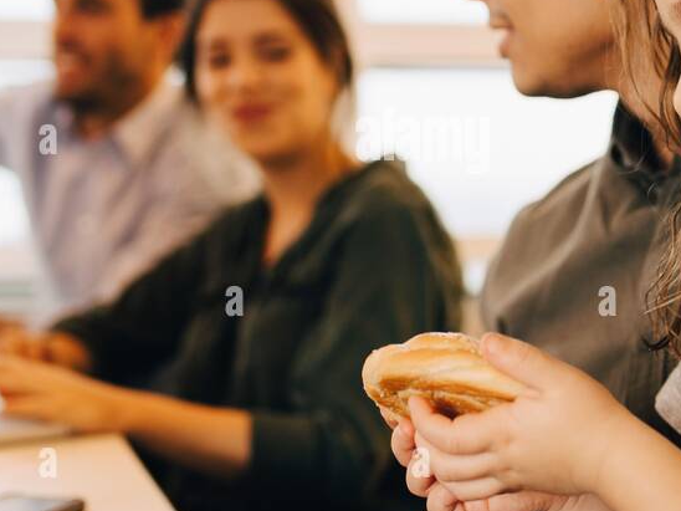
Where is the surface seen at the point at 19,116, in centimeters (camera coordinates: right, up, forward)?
(-68, 30, 296)

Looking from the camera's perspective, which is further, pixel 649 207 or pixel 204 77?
pixel 204 77

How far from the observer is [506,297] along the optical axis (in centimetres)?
149

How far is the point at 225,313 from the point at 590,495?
1.18 metres

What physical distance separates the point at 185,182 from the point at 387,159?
0.72 meters

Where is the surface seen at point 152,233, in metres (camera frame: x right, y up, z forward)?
(-0.35, 0.04, 2.59)

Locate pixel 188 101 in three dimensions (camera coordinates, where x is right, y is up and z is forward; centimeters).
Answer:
(-28, 28, 252)

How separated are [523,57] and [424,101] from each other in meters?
2.22

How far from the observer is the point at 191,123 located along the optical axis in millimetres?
2652

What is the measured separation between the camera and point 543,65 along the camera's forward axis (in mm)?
1390

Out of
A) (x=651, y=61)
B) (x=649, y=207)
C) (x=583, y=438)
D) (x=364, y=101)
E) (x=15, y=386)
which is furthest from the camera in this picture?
(x=364, y=101)

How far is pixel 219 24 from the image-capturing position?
2.15 m

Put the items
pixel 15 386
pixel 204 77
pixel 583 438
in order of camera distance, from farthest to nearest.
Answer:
1. pixel 204 77
2. pixel 15 386
3. pixel 583 438

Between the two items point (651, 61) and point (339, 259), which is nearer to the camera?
point (651, 61)

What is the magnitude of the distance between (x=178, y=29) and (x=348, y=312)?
1.24 m

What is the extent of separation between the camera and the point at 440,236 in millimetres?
1906

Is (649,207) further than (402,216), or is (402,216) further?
(402,216)

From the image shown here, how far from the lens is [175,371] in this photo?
2117 millimetres

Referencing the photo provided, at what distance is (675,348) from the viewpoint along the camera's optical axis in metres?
1.04

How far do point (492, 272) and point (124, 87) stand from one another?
1455mm

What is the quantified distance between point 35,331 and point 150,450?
634 mm

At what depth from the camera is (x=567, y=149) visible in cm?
363

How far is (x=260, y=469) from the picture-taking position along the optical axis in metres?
1.71
